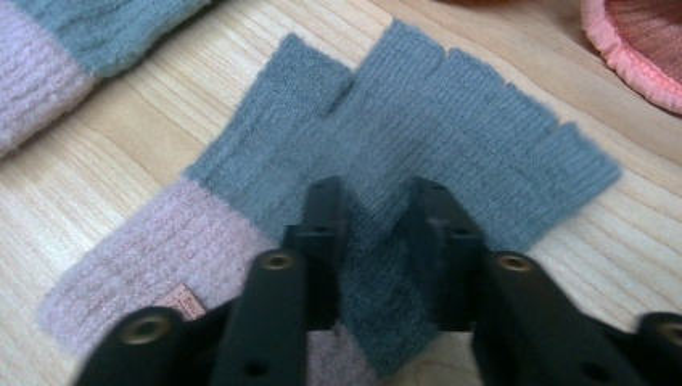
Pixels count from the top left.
### What depth does the camera see the surface at [317, 126] at?
Approx. 10.6 cm

### Which has more distance from the camera: the surface at [129, 84] or the surface at [581, 166]?
The surface at [129, 84]

### how far is it the surface at [113, 250] to the surface at [353, 81]
Approx. 9.6 cm

### what is distance of the surface at [353, 81] to the camera
Approx. 11.5 cm

### Compute the norm of the vector from the surface at [317, 126] to the surface at [369, 188].
Approx. 2.6 cm

### is the camera less than 7.1 cm away from the surface at [29, 124]
No

